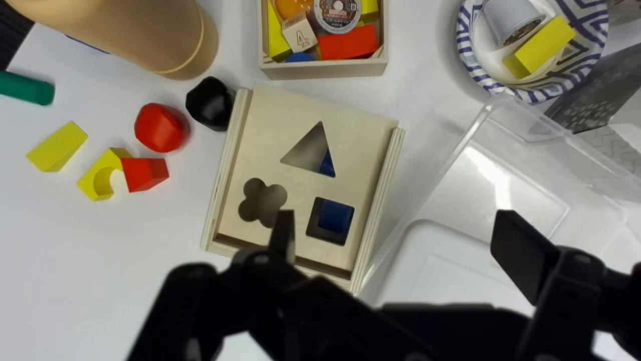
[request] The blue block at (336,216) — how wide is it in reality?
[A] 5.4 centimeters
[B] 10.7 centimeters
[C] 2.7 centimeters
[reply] C
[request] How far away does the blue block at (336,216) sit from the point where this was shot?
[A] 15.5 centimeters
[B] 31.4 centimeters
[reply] B
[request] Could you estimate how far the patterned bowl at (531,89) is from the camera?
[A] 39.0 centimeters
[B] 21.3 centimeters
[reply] A
